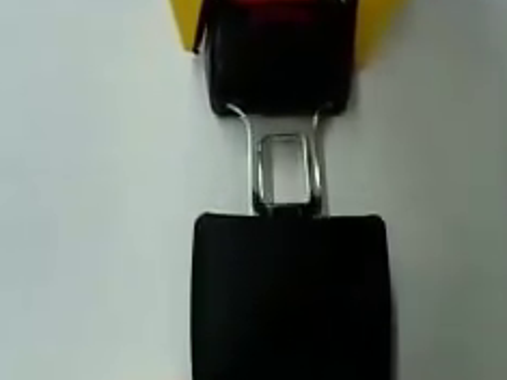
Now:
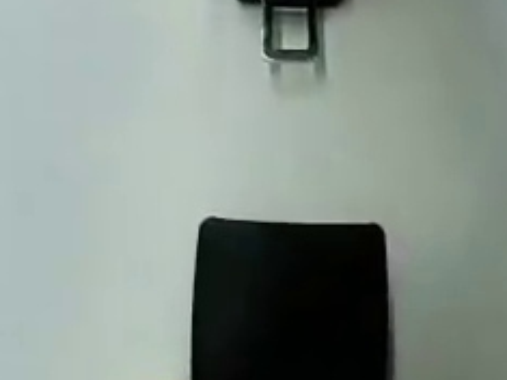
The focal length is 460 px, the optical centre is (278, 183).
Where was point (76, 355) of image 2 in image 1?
[76, 359]
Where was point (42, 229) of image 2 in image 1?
[36, 234]
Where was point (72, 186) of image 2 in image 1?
[65, 190]
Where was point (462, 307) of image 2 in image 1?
[462, 296]
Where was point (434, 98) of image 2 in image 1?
[426, 86]
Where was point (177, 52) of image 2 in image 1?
[166, 50]
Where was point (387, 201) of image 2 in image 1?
[382, 192]
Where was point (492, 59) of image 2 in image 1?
[484, 45]
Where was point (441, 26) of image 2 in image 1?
[430, 14]
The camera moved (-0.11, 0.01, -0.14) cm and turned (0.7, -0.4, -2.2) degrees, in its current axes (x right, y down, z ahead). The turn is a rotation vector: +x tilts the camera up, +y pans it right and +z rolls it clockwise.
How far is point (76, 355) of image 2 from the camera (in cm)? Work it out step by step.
In image 1: (76, 359)
Lens distortion: too large to triangulate
Depth ≈ 13.0 cm
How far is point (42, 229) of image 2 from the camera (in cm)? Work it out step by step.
In image 1: (36, 234)
Lens distortion: too large to triangulate
Depth ≈ 14.8 cm
